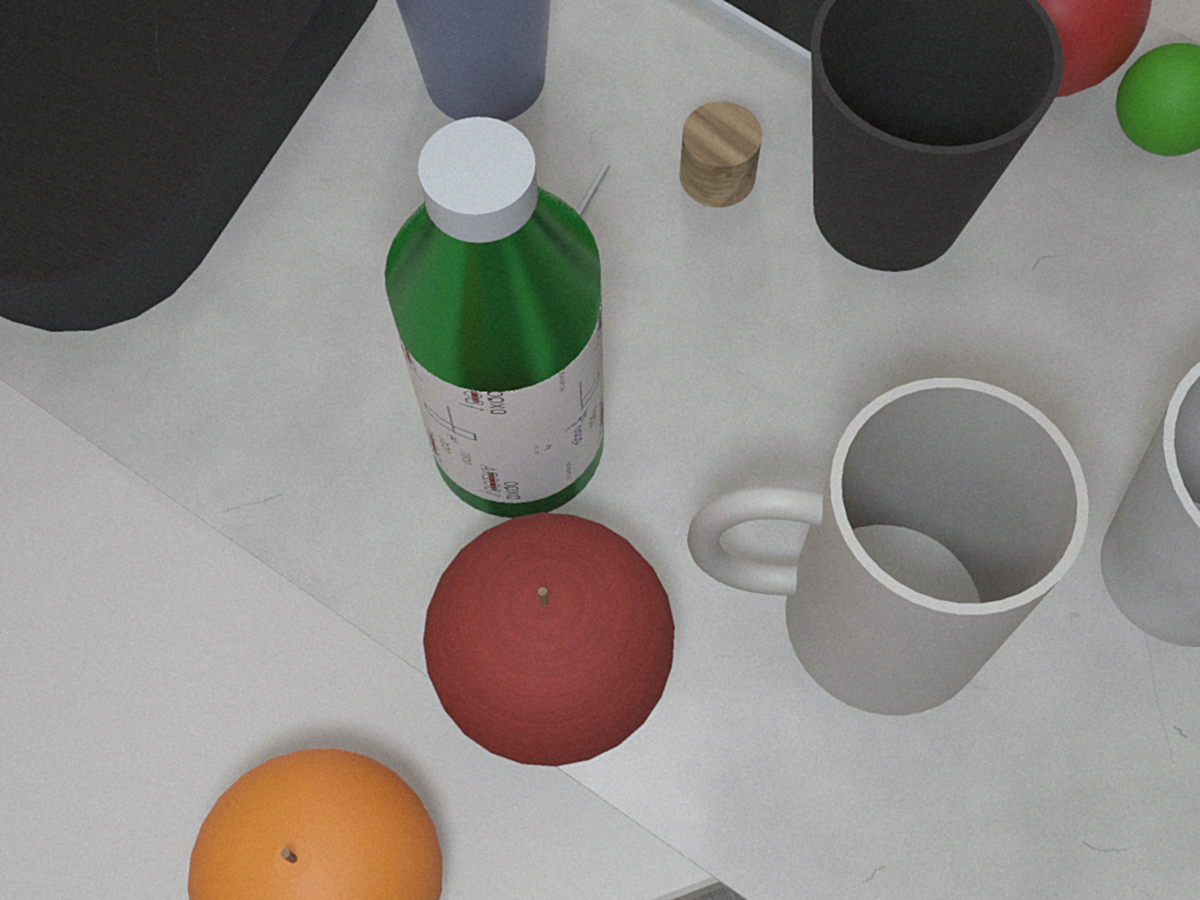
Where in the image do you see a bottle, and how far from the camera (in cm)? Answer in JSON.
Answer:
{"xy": [500, 323], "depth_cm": 38.6}

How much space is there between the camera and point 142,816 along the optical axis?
18.17 inches

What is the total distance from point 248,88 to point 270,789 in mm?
304

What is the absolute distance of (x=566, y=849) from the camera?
1.495ft

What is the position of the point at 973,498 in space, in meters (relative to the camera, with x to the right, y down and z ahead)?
(0.119, 0.015, 0.450)

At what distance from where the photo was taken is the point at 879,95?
536 millimetres

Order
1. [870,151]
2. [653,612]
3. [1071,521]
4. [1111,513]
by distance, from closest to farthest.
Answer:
[1071,521] < [653,612] < [870,151] < [1111,513]

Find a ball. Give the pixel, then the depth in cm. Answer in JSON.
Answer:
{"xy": [1162, 100], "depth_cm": 52.8}

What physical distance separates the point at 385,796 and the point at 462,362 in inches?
5.03

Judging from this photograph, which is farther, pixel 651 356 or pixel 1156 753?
pixel 651 356

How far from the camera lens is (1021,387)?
52.0cm

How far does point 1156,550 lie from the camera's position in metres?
0.429

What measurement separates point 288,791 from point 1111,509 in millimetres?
298

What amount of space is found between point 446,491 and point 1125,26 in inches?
12.04

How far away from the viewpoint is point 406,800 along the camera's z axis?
41.4cm

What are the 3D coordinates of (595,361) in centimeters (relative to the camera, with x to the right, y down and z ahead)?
(-0.1, -2.7, 43.4)

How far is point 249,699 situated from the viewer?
47.7 centimetres

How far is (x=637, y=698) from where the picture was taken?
0.420 metres
